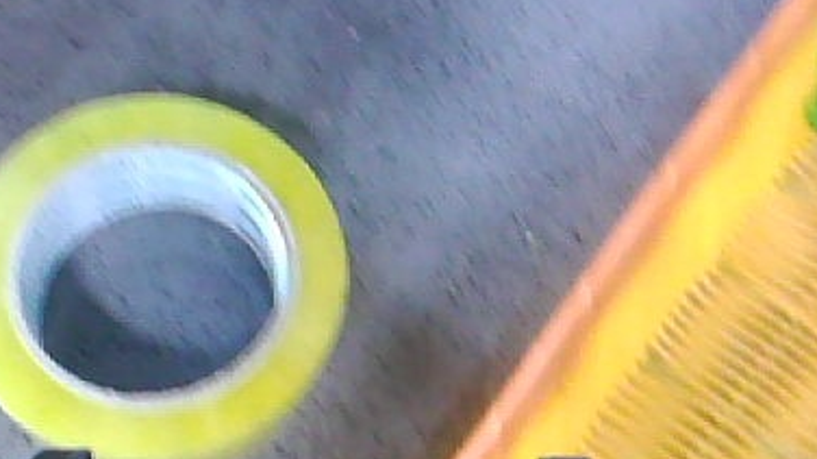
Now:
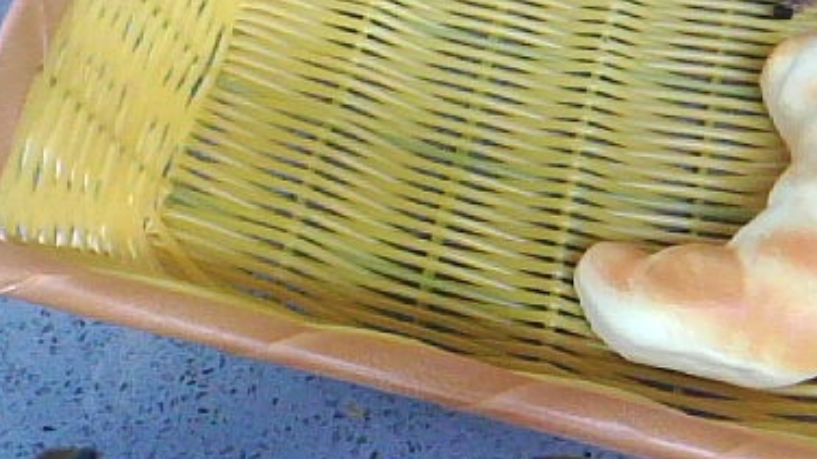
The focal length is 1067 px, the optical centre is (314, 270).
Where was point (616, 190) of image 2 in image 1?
out of view
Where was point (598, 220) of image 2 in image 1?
out of view
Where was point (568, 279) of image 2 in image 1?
out of view
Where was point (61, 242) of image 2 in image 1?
out of view
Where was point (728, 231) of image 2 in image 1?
out of view
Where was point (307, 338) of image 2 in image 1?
out of view
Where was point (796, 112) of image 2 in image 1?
out of view
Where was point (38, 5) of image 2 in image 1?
out of view
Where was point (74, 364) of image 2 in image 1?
out of view
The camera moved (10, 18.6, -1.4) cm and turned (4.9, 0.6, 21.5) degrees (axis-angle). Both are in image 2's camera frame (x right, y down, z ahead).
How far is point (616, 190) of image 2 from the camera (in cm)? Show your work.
In image 1: out of view, so can't triangulate
Depth by eye ≈ 29.8 cm
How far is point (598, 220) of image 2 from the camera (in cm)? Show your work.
In image 1: out of view, so can't triangulate
Depth by eye ≈ 29.4 cm
